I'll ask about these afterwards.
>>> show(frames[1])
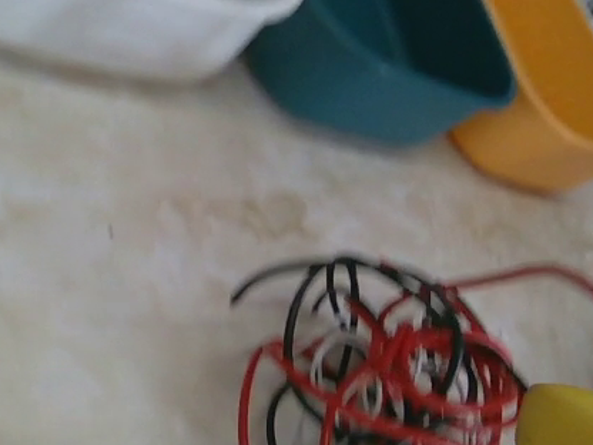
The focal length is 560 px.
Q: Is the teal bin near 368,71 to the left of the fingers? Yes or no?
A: No
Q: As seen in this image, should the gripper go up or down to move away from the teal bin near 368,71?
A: down
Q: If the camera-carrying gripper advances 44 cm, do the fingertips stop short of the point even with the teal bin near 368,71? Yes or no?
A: No
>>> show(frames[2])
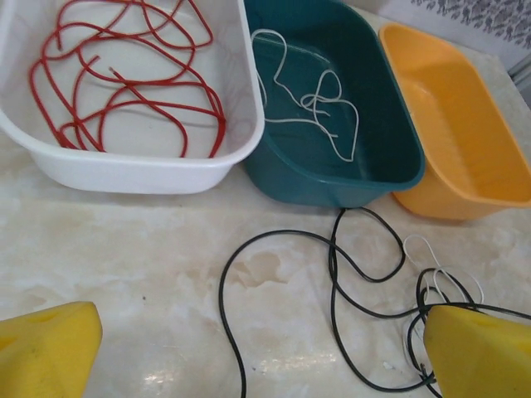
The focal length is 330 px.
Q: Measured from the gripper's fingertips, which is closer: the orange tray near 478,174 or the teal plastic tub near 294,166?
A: teal plastic tub
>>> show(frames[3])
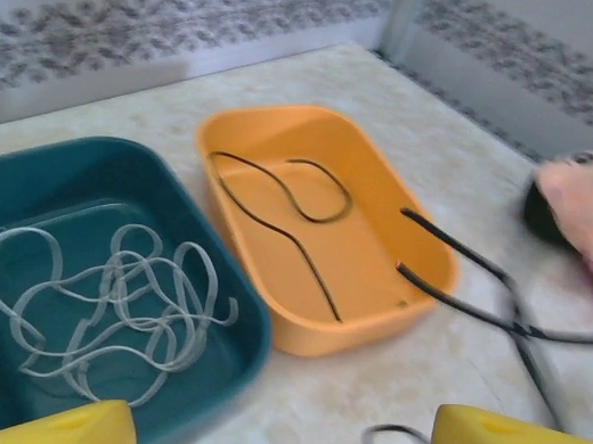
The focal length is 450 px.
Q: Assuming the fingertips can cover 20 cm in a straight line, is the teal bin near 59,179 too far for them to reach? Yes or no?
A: Yes
